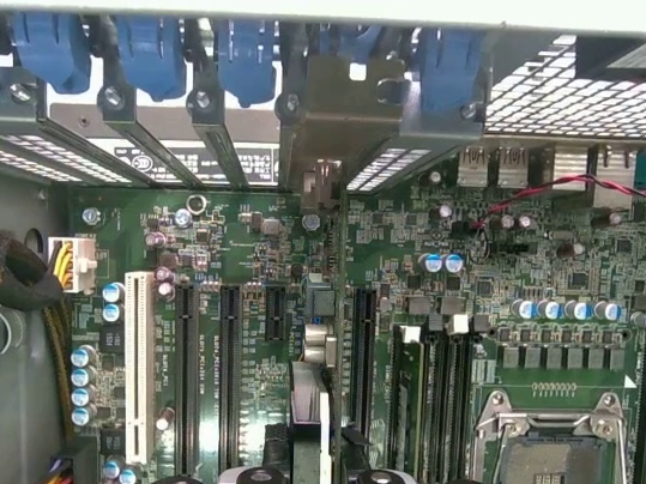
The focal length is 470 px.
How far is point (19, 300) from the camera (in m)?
0.159
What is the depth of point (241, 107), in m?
0.107
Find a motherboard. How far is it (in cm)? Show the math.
Position in the image: (476, 336)
Opposite edges: (73, 322), (644, 368)
Apparent span = √((644 − 73)² + (368 − 322)²) = 573 px
Actual span ≈ 27.4 cm
Depth = focal length × actual span ÷ apparent span = 470 × 27.4 ÷ 573 = 22.5 cm
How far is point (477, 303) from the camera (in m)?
0.223
